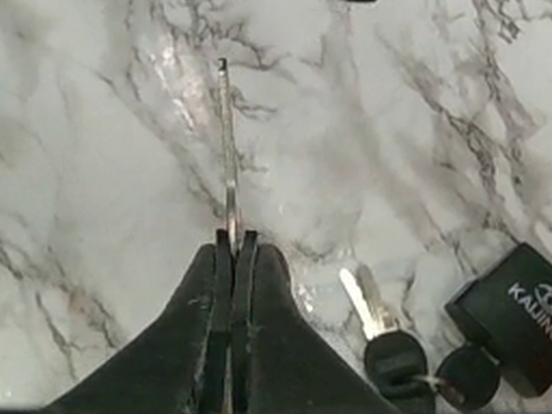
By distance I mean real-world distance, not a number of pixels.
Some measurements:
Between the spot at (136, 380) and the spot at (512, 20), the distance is 41 centimetres.
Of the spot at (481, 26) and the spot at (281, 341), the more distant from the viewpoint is the spot at (481, 26).
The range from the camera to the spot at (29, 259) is 41 centimetres.
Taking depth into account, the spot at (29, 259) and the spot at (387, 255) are 17 centimetres apart.
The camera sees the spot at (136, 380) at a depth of 9 centimetres.
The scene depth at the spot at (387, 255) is 42 centimetres.
